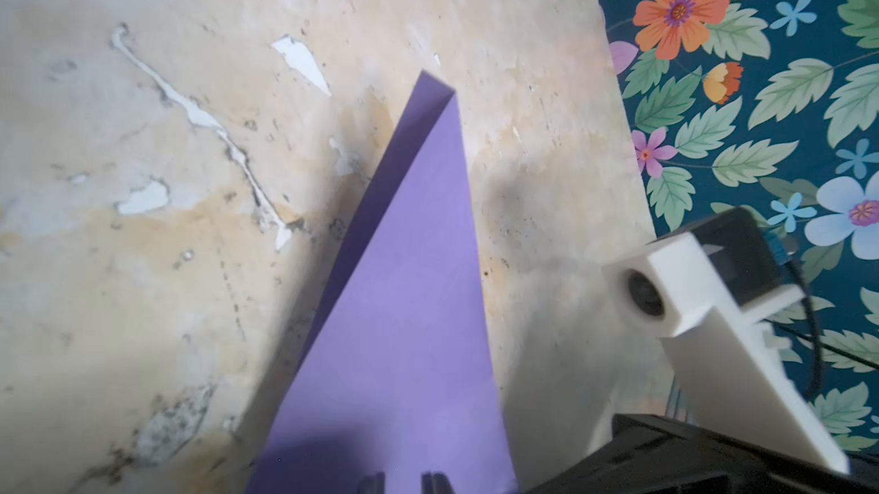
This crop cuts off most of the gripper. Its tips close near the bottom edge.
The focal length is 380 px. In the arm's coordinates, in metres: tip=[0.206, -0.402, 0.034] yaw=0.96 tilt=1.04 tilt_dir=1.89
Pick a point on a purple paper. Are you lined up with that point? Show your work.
Purple paper: pixel (392, 398)
Going straight down, the gripper lands at: (357, 480)
Offset right in the image ≈ 0.003 m
Offset up in the image ≈ 0.022 m
Image right, in the arm's axes = (cos(yaw), sin(yaw)) = (cos(0.96), sin(0.96)) = (0.574, 0.819)
Image up, in the arm's axes = (-sin(yaw), cos(yaw)) = (-0.819, 0.574)
Move = offset right × image right + offset up × image up = 0.003 × (0.574, 0.819) + 0.022 × (-0.819, 0.574) = (-0.016, 0.015) m
New position = tip + move = (0.206, -0.402) + (-0.016, 0.015) = (0.190, -0.387) m
Distance to move = √((-0.016)² + 0.015²) = 0.022 m
Lined up (within 0.02 m)? 0.022 ≥ 0.02, so no
